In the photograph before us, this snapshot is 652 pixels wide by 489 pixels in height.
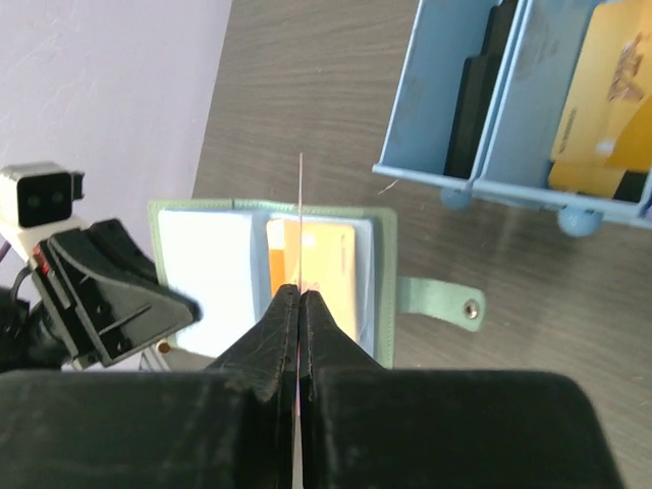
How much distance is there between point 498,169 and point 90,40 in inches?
25.36

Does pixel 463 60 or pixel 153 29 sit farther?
pixel 153 29

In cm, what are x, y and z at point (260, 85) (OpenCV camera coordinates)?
(-8.5, -20.5, 56.4)

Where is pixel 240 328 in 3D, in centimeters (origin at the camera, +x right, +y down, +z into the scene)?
(-5.3, 5.2, 26.9)

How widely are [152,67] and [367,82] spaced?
1.437ft

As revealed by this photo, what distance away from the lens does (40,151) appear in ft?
2.068

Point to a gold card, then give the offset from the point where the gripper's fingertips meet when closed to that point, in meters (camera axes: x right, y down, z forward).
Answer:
(623,87), offset (0.161, -0.098, 0.081)

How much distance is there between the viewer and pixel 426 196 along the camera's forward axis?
34.3 centimetres

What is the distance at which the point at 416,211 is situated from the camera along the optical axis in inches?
13.75

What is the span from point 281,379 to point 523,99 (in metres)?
0.214

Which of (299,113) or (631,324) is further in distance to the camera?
(299,113)

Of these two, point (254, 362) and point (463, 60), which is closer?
point (254, 362)

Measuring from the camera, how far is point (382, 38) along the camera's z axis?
1.297ft

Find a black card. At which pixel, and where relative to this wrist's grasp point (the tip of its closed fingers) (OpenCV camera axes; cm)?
[476, 97], offset (10.7, -11.4, 14.4)

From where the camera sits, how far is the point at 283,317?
0.109 metres

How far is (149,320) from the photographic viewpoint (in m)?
0.287

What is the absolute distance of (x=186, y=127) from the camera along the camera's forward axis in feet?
2.422

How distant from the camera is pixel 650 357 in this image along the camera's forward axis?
0.737 ft

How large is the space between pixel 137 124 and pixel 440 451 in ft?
2.499
